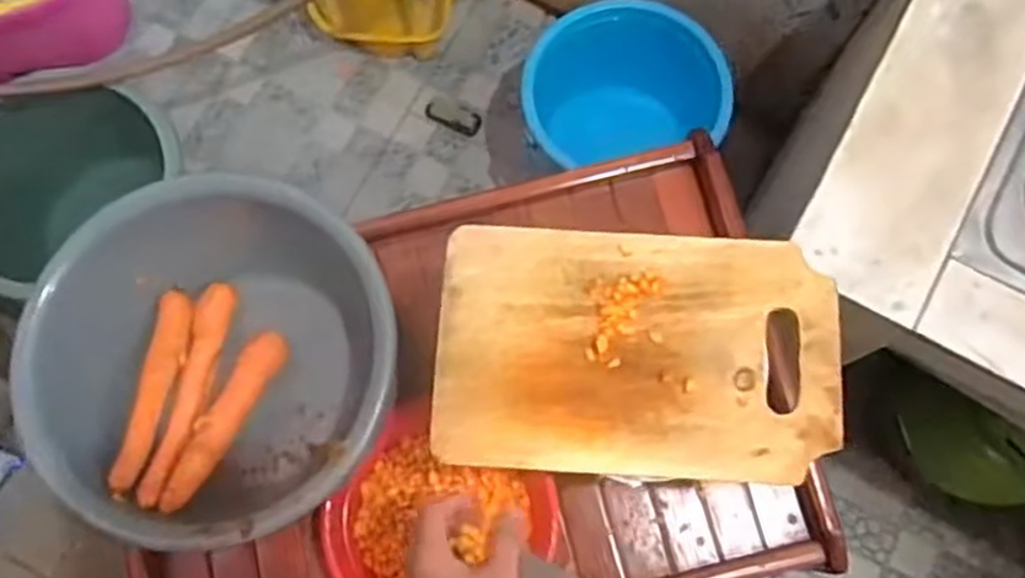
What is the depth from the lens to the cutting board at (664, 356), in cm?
62.4
